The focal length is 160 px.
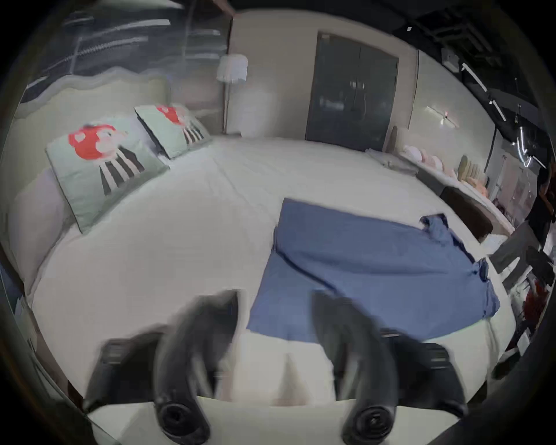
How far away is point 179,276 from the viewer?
0.220 metres

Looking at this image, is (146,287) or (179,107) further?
(179,107)

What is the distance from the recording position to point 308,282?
235 mm

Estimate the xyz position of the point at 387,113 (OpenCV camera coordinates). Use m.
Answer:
(1.885, -1.880, 2.015)

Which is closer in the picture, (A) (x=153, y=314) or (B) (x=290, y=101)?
(A) (x=153, y=314)

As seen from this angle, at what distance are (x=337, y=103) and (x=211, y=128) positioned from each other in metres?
1.957

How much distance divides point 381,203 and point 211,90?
240.7 centimetres

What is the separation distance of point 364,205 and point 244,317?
1.379ft

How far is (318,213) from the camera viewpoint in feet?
1.237

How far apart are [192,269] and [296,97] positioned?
2759 millimetres

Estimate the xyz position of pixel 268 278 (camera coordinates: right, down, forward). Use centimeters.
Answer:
(-1.5, 8.4, 23.7)

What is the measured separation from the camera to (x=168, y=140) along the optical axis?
2.060ft

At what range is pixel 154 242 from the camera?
0.863ft

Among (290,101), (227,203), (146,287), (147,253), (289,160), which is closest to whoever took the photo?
(146,287)

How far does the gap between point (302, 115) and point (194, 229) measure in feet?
8.694

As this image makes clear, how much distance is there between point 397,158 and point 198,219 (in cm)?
139.7

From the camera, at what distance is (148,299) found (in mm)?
178

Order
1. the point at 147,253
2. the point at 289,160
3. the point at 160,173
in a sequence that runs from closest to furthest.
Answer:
the point at 147,253 → the point at 160,173 → the point at 289,160

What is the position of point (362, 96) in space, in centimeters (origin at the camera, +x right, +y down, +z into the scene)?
(135.5, -204.5, 192.8)

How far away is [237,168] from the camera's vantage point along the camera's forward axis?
0.569 meters

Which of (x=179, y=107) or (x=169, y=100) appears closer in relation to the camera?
(x=179, y=107)

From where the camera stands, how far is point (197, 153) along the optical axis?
73.0 centimetres

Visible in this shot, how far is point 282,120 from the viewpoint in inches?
91.01
